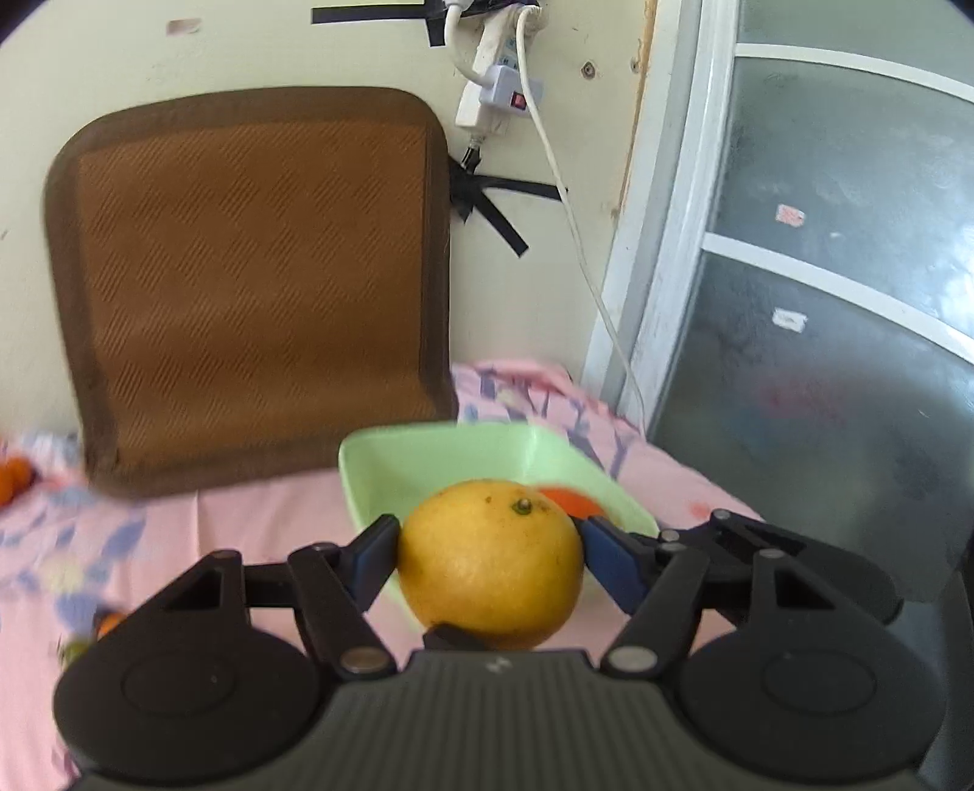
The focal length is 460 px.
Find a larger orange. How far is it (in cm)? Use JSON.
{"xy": [488, 553], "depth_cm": 11.8}
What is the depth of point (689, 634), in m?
0.07
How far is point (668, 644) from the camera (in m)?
0.06
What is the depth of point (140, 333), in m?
0.29
